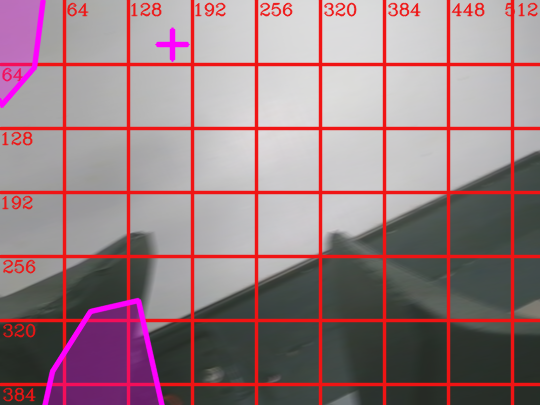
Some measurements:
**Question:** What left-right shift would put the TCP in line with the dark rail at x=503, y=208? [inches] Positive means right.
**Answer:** +10

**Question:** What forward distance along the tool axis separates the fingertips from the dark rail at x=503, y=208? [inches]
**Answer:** 6

